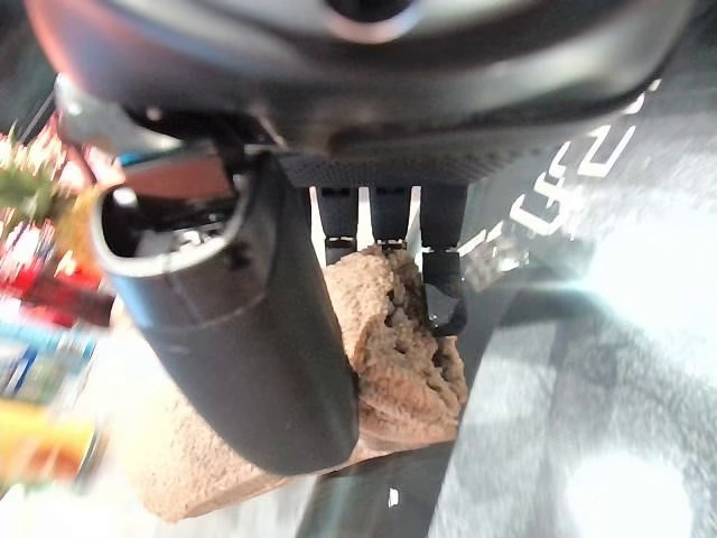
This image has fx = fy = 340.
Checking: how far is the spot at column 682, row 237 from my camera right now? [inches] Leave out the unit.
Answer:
4.2
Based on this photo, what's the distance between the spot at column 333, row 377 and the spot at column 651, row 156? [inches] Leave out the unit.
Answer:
5.5
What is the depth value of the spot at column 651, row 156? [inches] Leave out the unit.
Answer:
4.9
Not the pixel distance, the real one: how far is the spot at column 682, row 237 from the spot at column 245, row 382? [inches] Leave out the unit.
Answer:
5.4
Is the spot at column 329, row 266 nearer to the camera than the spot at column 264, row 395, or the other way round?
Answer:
spot at column 264, row 395
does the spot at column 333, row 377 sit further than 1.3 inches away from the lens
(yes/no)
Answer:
Yes.
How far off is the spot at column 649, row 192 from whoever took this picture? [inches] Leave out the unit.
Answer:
4.7
